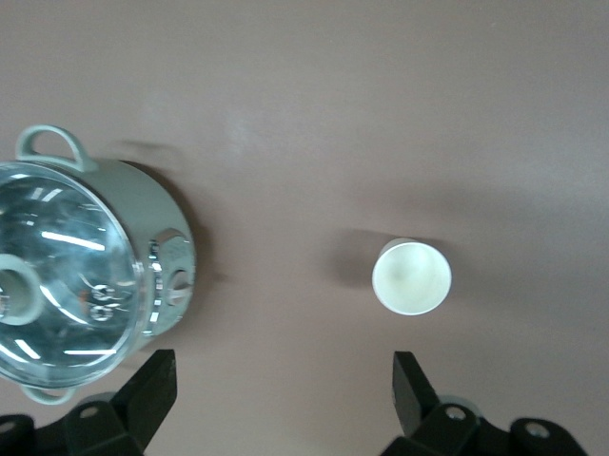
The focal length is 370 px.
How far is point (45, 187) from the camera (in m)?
0.391
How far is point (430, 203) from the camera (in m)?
0.440
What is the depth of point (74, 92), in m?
0.476
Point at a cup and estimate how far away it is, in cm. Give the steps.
Position in the image: (417, 294)
Edge pixels: (374, 266), (448, 290)
Apparent size = sqrt((448 - 374)^2 + (290 - 266)^2) = 78 px
Actual size: about 7.8 cm
Distance = focal length * actual size / apparent size = 370 * 7.8 / 78 = 37.0 cm
